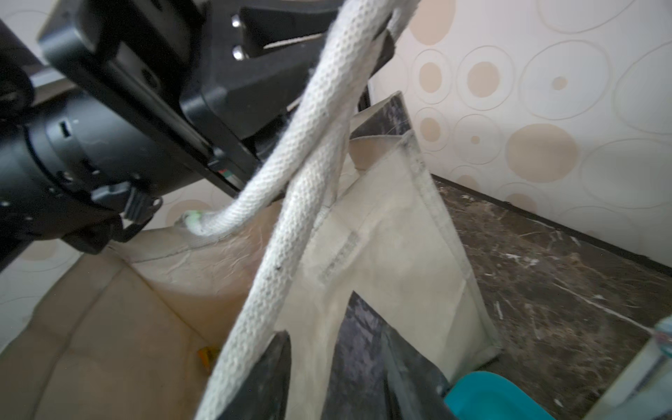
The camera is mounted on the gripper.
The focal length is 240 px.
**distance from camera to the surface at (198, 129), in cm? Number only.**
8.4

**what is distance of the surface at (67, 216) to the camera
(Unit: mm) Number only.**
107

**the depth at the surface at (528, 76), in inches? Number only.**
14.7

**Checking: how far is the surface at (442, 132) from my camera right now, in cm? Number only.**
55.2

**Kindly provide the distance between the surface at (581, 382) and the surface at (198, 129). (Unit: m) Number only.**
0.435

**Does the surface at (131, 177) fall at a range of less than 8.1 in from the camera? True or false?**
true

